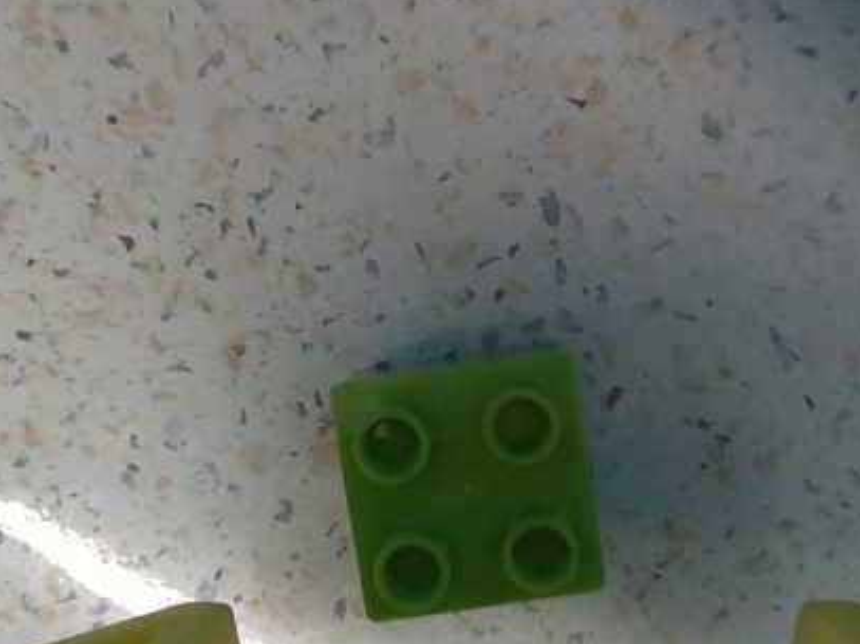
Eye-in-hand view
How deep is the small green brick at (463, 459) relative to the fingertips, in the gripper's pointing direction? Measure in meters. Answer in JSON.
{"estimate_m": 0.019}
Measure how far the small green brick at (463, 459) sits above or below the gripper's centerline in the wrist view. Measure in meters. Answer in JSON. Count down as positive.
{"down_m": -0.012}
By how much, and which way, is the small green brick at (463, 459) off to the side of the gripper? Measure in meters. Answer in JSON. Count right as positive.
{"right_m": -0.006}
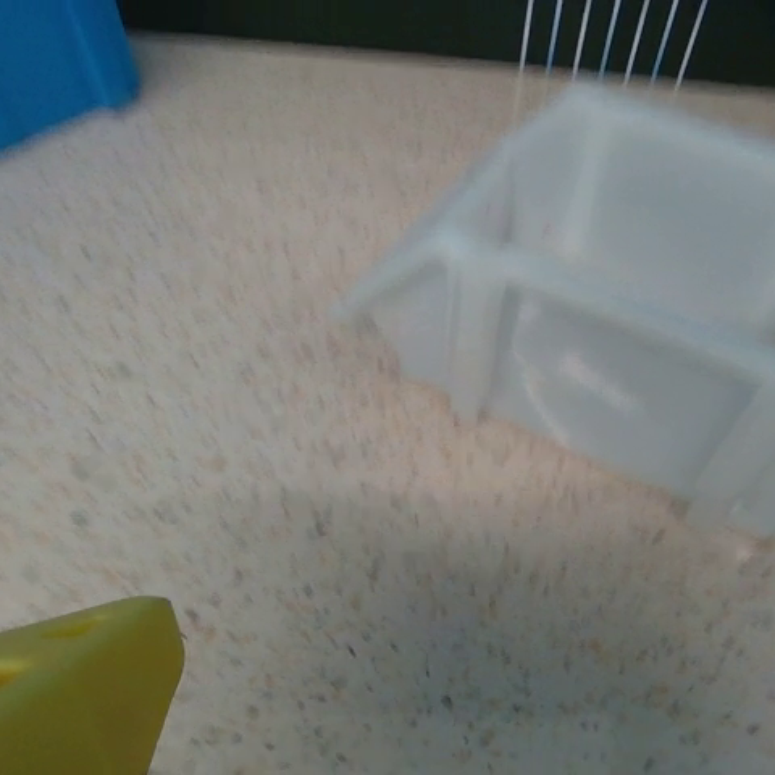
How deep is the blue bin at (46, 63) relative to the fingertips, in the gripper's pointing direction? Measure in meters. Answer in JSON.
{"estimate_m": 0.280}
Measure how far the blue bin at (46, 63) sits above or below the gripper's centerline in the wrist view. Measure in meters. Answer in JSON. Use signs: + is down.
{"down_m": -0.082}
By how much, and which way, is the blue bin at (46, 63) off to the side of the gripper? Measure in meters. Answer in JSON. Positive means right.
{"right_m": -0.217}
